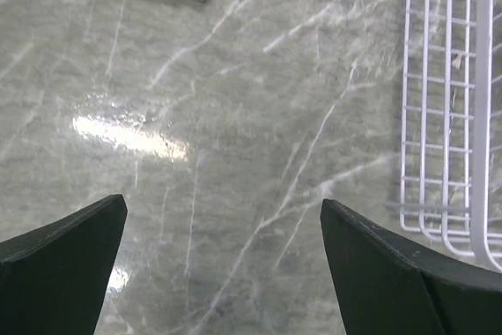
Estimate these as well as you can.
1. from the fingertips, is the dish rack at (x=459, y=190) under 100 mm away
Write 1 for yes and 0 for no.
0
